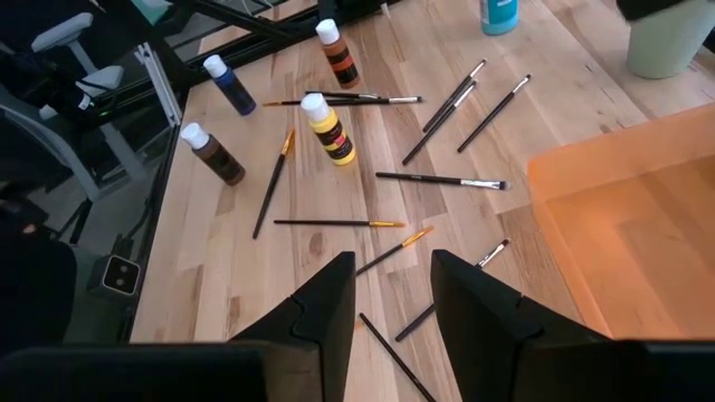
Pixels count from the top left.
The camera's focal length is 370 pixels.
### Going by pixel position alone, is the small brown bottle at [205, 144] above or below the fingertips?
Above.

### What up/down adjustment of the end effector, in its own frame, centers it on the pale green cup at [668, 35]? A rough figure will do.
Up 8 cm.

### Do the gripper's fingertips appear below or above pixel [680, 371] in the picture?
Above.

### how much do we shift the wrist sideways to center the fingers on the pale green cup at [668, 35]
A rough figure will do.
Right 28 cm.

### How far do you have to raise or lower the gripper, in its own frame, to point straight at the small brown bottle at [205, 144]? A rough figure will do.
Down 4 cm.

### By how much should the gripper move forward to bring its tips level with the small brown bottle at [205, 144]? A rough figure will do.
36 cm.

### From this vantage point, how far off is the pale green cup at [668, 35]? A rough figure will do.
35 cm.

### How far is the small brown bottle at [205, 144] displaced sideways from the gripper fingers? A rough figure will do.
Left 21 cm.

